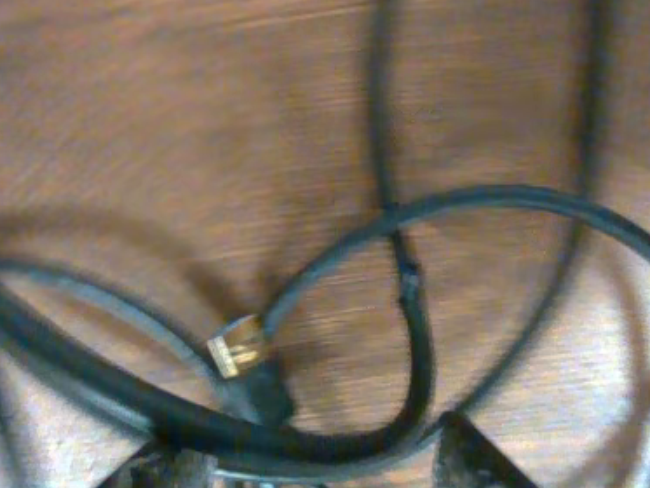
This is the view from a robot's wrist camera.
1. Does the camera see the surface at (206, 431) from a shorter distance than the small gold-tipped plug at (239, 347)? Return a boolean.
True
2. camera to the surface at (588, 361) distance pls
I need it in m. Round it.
Around 0.16m.
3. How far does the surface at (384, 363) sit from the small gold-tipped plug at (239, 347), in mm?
Around 42mm.
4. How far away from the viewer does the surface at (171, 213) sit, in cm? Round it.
Around 16cm.
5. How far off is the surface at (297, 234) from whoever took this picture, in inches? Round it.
Around 6in.
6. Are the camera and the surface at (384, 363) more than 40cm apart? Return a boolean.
False
